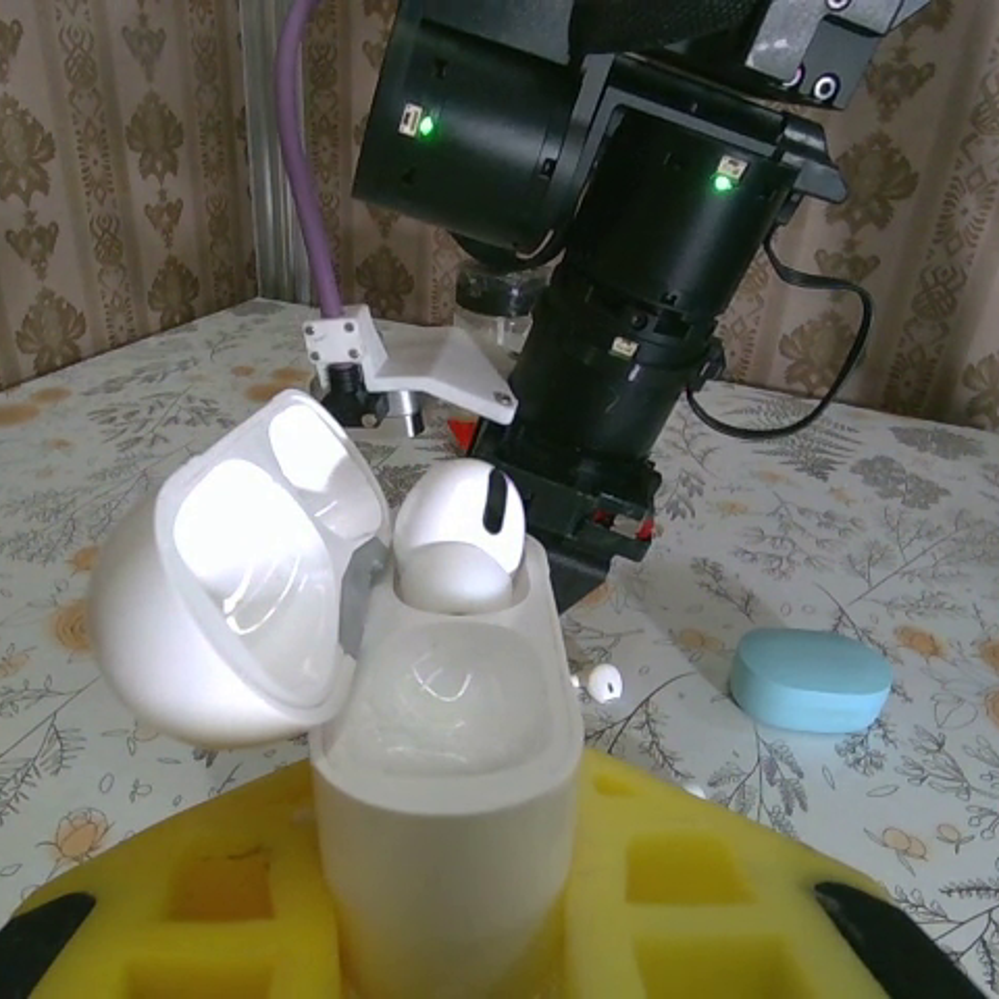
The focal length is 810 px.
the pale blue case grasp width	4.0cm
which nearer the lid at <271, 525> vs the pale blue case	the lid
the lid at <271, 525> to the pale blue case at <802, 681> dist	28.7cm
